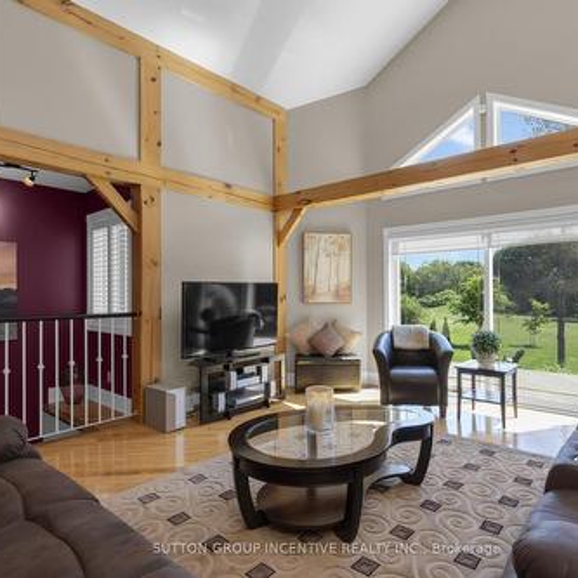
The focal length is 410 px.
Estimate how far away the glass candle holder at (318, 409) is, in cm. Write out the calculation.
Endpoints: (319, 384), (319, 433)
Physical size: about 29.5 cm
Apparent size = 433 - 384 = 49 px
Distance = focal length * physical size / apparent size = 410 * 29.5 / 49 = 246.8 cm
